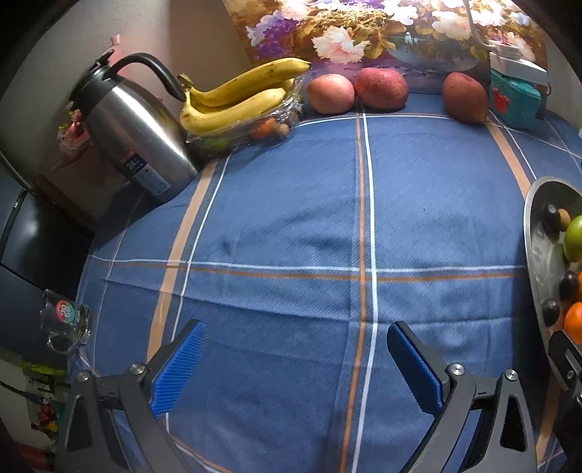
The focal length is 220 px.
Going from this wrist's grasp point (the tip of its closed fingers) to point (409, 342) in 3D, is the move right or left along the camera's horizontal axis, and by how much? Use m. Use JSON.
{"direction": "right", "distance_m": 0.052}

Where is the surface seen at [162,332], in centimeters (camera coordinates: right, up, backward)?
(-15.6, -9.0, -21.9)

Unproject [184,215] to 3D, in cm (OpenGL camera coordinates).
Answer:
(-15.7, 5.9, -29.0)

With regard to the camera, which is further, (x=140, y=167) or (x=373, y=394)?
(x=140, y=167)

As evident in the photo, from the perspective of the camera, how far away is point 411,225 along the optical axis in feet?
0.591

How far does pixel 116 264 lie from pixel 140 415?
0.395m

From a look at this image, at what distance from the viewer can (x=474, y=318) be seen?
5.14 inches

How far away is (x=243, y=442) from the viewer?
14.3cm

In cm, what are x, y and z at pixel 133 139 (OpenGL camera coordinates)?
(-22.8, 16.5, -22.3)

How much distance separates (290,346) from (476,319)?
15.7 centimetres

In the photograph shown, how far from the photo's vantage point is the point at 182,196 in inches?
12.33

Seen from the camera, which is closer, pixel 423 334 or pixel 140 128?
pixel 423 334

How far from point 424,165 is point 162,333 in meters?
0.353

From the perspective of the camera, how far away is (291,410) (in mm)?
149

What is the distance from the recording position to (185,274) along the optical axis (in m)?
0.241

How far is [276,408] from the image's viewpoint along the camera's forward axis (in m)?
0.152

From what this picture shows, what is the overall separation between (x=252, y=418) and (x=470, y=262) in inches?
9.03

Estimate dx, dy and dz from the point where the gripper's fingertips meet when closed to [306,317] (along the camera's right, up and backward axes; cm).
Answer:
(1.0, -1.5, -4.8)

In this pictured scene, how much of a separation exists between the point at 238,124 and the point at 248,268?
196 mm

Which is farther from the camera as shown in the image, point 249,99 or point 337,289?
point 249,99

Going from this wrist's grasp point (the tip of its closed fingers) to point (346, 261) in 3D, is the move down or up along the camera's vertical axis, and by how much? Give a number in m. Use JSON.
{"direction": "up", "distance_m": 0.030}

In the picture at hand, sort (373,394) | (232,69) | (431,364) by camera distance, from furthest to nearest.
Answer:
(232,69) > (373,394) > (431,364)

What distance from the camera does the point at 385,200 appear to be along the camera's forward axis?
0.199 meters

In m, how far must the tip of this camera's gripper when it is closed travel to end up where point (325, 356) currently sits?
0.058

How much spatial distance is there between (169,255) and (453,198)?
0.341 metres

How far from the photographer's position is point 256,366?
6.81 inches

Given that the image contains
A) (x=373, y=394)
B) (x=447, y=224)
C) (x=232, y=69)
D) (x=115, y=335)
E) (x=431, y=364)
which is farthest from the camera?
(x=232, y=69)
